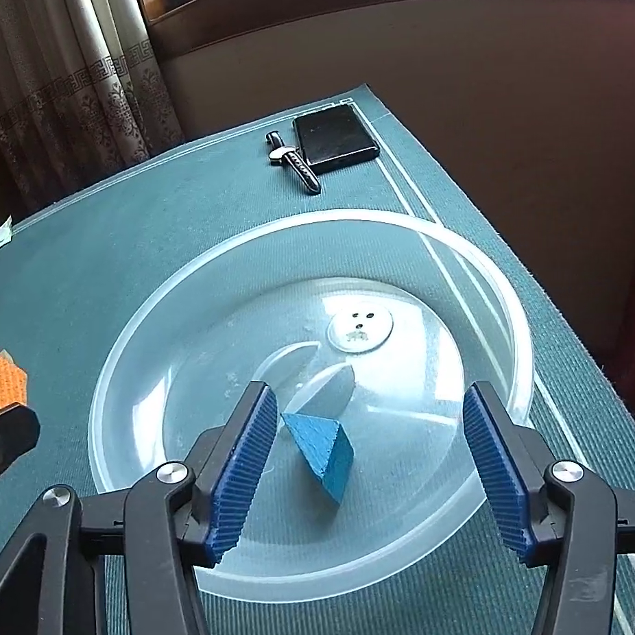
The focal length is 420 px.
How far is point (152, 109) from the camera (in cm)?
85.1
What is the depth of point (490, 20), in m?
0.54
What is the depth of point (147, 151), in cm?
88.2
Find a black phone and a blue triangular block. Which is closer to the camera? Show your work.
Black phone: pixel (334, 139), depth ≈ 42.5 cm
Blue triangular block: pixel (322, 443), depth ≈ 15.4 cm
Depths: 15.4 < 42.5
Answer: blue triangular block
